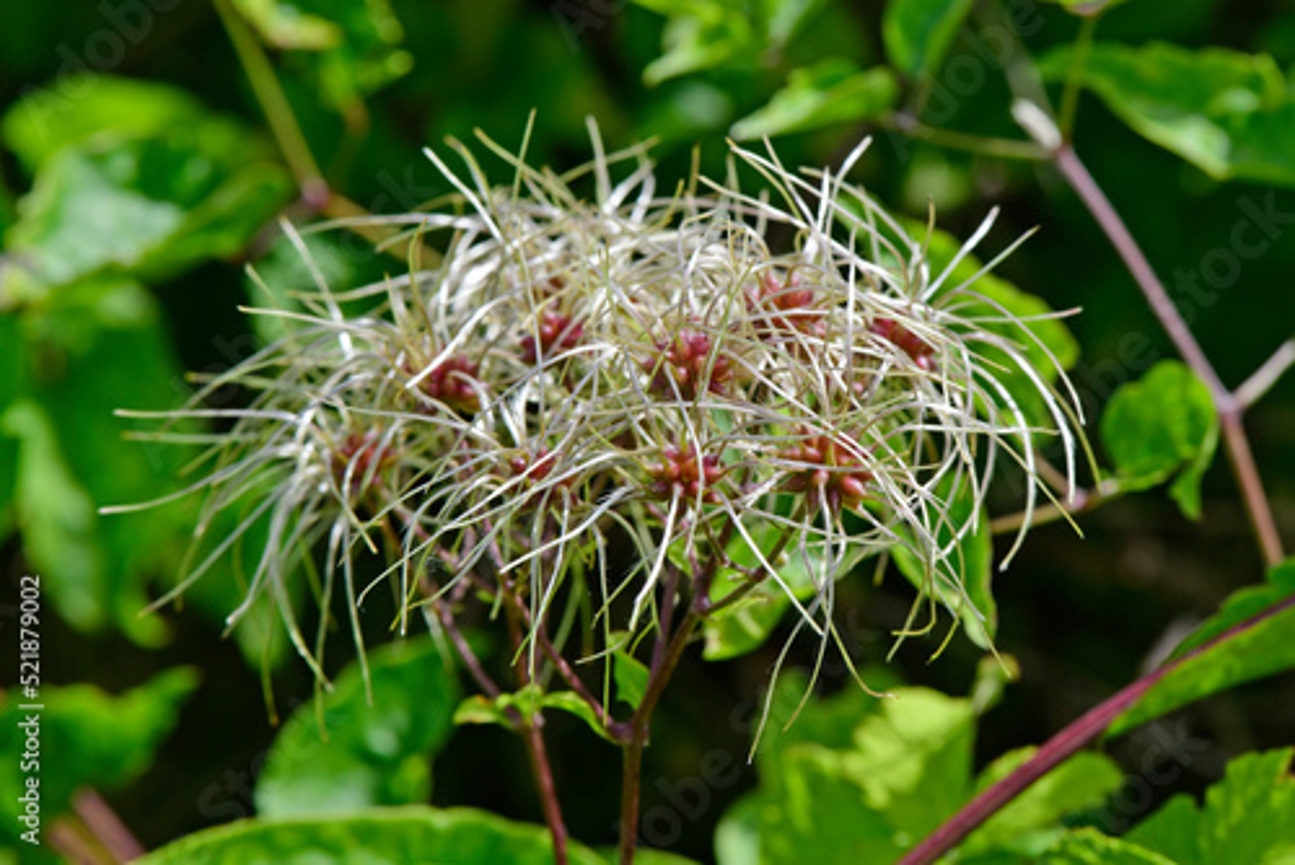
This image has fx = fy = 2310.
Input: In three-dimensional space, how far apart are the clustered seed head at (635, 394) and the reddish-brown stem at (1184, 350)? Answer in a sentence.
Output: The Euclidean distance from the clustered seed head at (635, 394) to the reddish-brown stem at (1184, 350) measures 7.5 cm.
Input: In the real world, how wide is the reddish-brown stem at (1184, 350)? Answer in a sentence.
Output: The width of the reddish-brown stem at (1184, 350) is 0.2 cm.
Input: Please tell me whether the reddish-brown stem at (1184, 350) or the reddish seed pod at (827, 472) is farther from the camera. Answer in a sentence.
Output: Depth comparison of the reddish-brown stem at (1184, 350) and the reddish seed pod at (827, 472): the farther is the reddish-brown stem.
